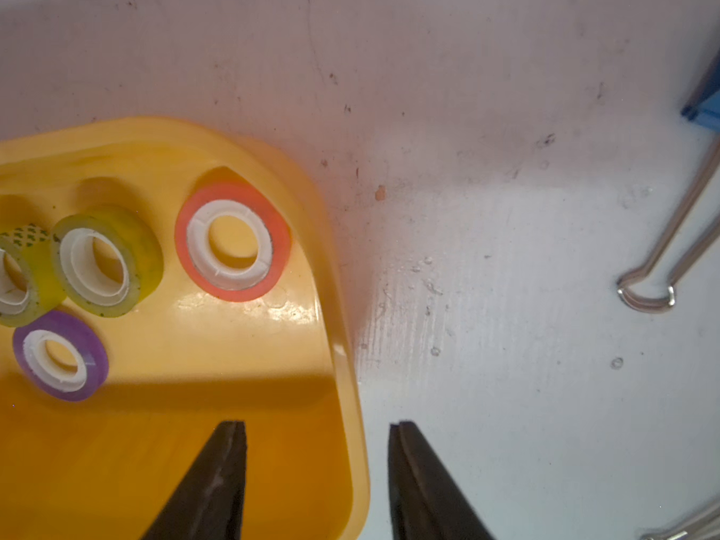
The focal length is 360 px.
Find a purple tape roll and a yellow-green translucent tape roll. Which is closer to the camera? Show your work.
Purple tape roll: pixel (69, 385), depth: about 20.8 cm
Yellow-green translucent tape roll: pixel (108, 223), depth: about 15.9 cm
Comparison: 15.9 < 20.8
Closer to the camera: yellow-green translucent tape roll
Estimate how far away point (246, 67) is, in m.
0.144
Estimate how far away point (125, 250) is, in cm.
15.8
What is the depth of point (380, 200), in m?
0.153
